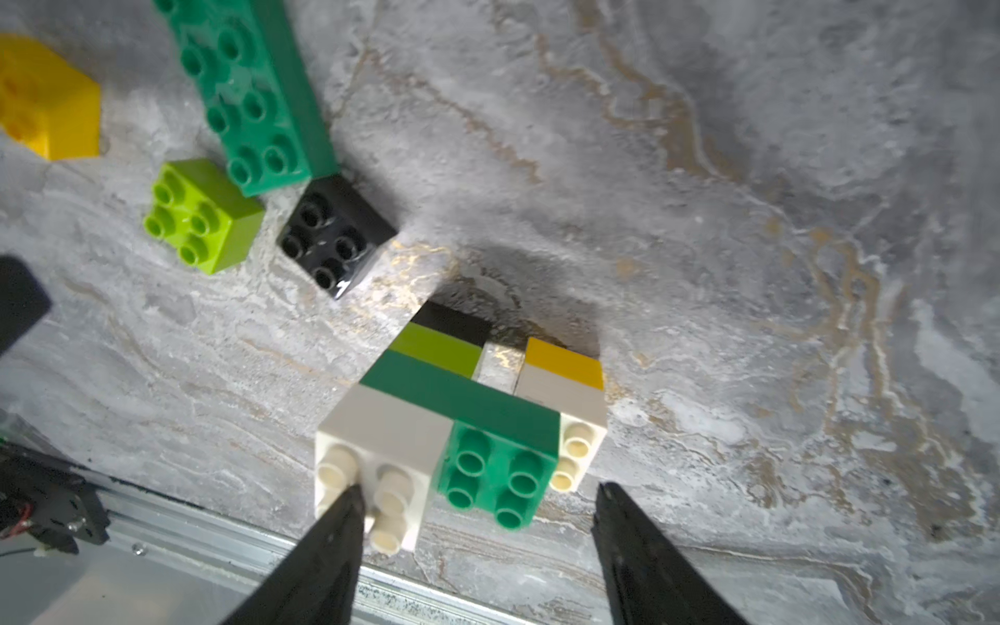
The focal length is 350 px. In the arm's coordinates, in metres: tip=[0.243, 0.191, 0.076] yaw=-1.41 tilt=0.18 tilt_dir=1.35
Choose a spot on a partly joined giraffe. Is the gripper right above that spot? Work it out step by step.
Partly joined giraffe: at (461, 399)
Where the gripper would land: (493, 472)
Gap right in the picture ≈ -0.012 m
Gap up in the picture ≈ 0.016 m
Picture right, in the arm's axes = (cos(yaw), sin(yaw)) = (cos(-1.41), sin(-1.41)) = (0.160, -0.987)
Picture up, in the arm's axes = (-sin(yaw), cos(yaw)) = (0.987, 0.160)
Move = gap right × picture right + gap up × picture up = -0.012 × (0.160, -0.987) + 0.016 × (0.987, 0.160) = (0.014, 0.014) m
Goal = tip + move = (0.243, 0.191) + (0.014, 0.014) = (0.257, 0.205) m
Distance to move = √(0.014² + 0.014²) = 0.01980 m
Lined up (within 0.02 m)? 0.01980 < 0.02, so yes
